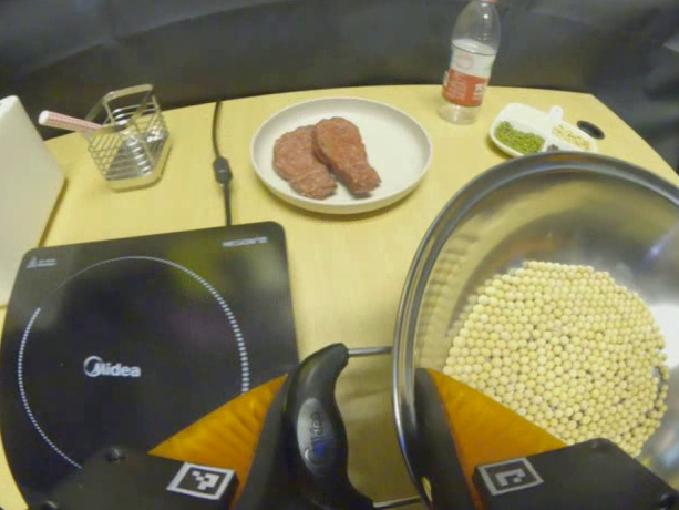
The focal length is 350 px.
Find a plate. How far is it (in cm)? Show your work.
Position in the image: (391, 132)
Edges: (251, 155), (431, 155)
Size in pixels = 431 - 251 = 180 px
True size ≈ 20.9 cm
Distance from the camera = focal length * true size / size in pixels = 350 * 20.9 / 180 = 40.6 cm
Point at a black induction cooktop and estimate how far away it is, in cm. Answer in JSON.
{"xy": [151, 329], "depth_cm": 21.6}
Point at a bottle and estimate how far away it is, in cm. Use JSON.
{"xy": [475, 30], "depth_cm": 36.8}
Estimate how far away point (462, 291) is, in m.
0.193
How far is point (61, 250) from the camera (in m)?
0.257
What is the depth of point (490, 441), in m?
0.078
